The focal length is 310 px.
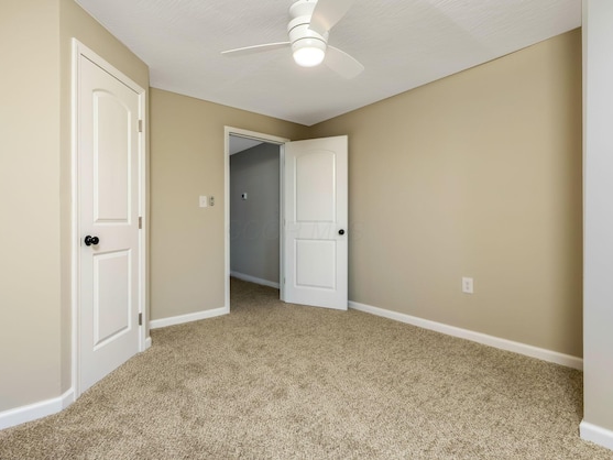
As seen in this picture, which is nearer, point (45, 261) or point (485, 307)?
point (45, 261)

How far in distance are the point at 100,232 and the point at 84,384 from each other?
2.90 feet

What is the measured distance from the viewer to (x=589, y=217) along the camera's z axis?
1.42m

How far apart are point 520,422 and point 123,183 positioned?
8.73 ft

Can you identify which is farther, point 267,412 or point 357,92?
point 357,92

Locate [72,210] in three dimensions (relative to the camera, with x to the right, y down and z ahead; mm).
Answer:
(-1282, -105, 1655)

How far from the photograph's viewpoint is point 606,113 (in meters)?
1.38

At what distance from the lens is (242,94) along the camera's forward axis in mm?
3007

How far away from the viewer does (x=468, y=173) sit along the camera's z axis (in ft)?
8.63

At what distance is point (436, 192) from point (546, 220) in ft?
2.74

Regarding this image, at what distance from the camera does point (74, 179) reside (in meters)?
1.67

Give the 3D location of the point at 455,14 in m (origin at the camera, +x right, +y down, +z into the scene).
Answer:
(0.87, -1.27, 1.89)

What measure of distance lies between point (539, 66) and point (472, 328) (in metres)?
1.99

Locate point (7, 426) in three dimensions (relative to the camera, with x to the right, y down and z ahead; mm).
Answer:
(-1426, 935, 1429)

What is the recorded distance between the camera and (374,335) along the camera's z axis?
2.73 m

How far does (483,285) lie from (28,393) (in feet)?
9.84

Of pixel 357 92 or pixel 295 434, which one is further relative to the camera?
pixel 357 92

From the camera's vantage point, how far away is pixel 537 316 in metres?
2.29

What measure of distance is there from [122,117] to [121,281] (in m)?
1.12

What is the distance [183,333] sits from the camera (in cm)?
268

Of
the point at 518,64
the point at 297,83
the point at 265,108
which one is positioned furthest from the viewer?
the point at 265,108

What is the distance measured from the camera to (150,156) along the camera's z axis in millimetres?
2755

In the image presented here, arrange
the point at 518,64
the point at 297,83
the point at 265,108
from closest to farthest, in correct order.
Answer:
the point at 518,64
the point at 297,83
the point at 265,108
